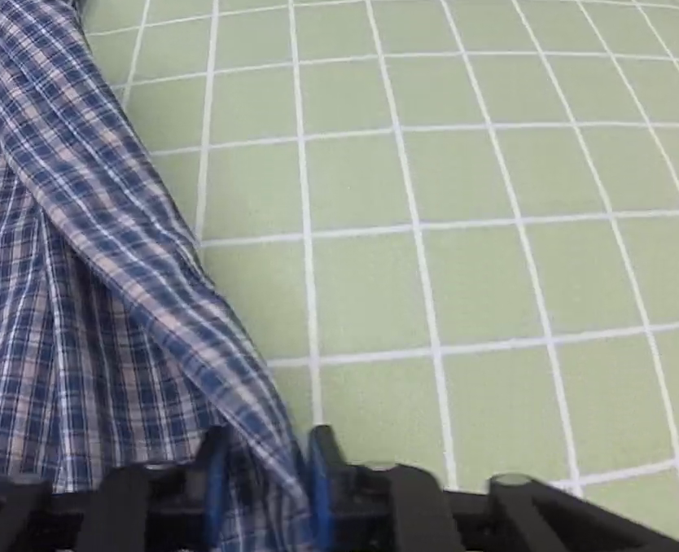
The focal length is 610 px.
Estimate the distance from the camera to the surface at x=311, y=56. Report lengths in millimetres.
267 millimetres
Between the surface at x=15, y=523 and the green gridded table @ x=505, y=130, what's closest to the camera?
the surface at x=15, y=523
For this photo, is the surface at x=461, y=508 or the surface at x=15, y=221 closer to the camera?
the surface at x=461, y=508
